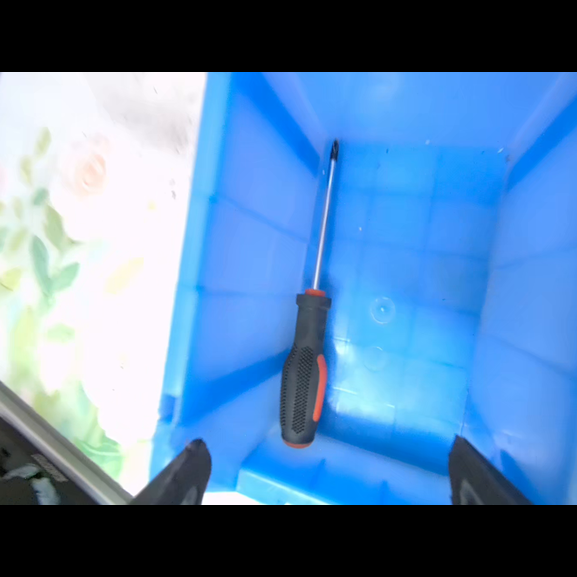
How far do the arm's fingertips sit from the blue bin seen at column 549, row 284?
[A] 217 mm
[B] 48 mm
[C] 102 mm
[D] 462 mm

[C]

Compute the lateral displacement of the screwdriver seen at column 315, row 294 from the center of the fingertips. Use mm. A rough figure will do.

left 7 mm

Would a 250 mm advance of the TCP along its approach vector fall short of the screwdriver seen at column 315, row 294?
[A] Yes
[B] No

[B]

